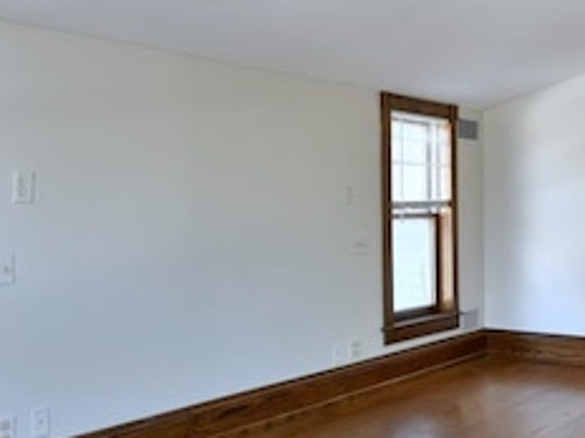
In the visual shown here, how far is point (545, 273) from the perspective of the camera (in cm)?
620

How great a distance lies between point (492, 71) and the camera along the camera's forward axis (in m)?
5.45

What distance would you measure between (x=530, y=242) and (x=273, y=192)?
8.31 ft

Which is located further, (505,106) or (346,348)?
(505,106)

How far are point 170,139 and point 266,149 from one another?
700 mm

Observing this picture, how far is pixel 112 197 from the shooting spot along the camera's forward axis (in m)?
3.88

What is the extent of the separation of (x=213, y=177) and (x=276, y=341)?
1.04 m

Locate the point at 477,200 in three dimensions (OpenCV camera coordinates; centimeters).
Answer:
(150, -15, 646)

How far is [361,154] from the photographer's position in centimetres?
536

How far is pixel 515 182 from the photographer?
635cm

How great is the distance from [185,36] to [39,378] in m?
1.67

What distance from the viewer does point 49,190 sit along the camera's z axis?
3643 millimetres

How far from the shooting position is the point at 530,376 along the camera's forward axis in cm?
572

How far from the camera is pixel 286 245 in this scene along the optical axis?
4811 mm

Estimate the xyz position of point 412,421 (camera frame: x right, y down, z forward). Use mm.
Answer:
(697, 1156, 4678)

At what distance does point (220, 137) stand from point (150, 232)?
2.22ft

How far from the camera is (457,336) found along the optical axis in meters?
6.22

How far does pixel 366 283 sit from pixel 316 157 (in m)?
0.95

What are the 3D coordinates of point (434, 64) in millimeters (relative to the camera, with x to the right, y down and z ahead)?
(905, -974, 5075)
